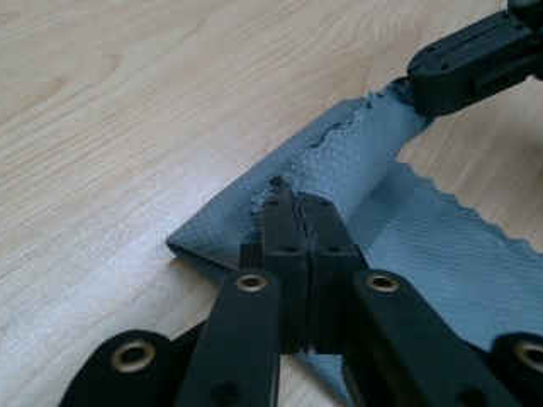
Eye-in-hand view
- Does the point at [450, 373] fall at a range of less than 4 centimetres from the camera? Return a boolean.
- False
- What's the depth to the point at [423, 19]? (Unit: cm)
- 29.7 centimetres
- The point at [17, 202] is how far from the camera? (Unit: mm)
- 140 millimetres
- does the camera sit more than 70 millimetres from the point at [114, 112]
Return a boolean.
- True
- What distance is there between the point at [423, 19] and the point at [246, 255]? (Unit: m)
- 0.293 metres
